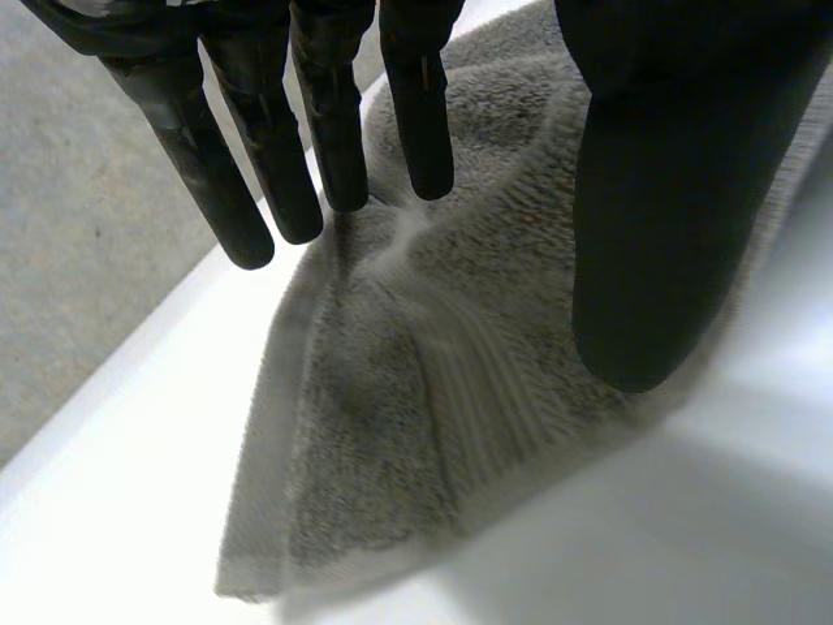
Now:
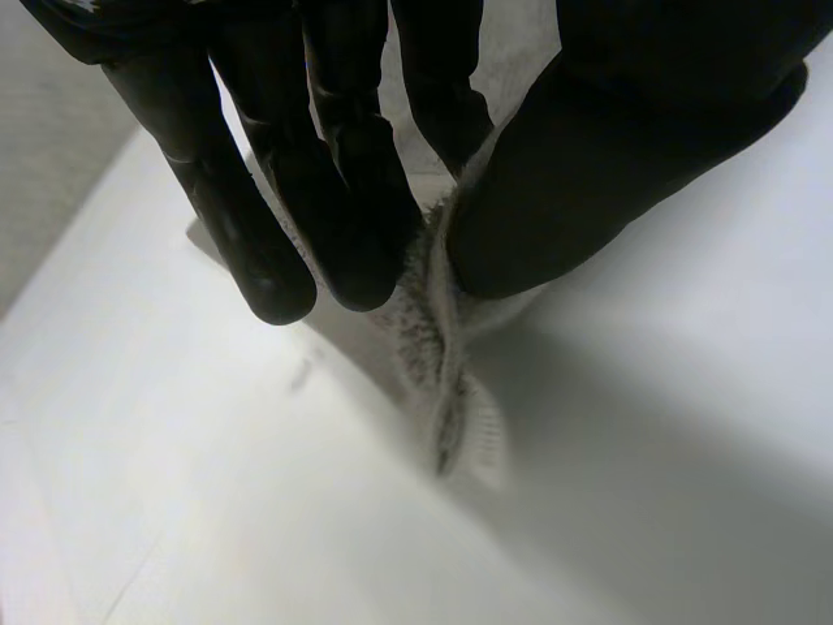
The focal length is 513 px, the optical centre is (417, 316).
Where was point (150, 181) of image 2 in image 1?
[170, 340]
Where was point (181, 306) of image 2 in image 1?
[136, 534]
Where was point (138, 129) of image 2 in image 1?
[184, 279]
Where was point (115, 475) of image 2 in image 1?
out of view
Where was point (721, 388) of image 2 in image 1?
out of view
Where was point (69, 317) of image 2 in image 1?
[31, 505]
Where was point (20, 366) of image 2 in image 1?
out of view
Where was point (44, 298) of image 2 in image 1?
[28, 468]
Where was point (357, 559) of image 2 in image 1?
out of view
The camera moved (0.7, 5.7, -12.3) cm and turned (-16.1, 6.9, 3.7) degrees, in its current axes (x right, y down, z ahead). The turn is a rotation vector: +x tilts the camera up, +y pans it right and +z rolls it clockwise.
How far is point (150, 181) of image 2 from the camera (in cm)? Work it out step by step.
In image 1: (170, 340)
Lens distortion: small
With the camera's turn undone = (170, 340) rotated by (16.1, -6.9, -3.7) degrees = (79, 210)
Disparity in x = 79 - 150 = -71 px
Pixels from centre = 79 - 417 = -338 px
Depth = (focal length * move right - pixels from centre * move ahead) / disparity = (513 * 0.7 - (-338) * (-12.3)) / (-71) = (359.1 - 4157.4) / (-71) = -3798.3 / (-71) = 53.5 cm
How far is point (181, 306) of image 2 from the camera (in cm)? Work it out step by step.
In image 1: (136, 534)
Lens distortion: small
With the camera's turn undone = (136, 534) rotated by (16.1, -6.9, -3.7) degrees = (88, 407)
Disparity in y = 407 - 306 = 101 px
Pixels from centre = 407 - 316 = 91 px
Depth = (focal length * move down - pixels from centre * move ahead) / disparity = (513 * 5.7 - 91 * (-12.3)) / 101 = (2924.1 - (-1119.3)) / 101 = 4043.4 / 101 = 40.0 cm
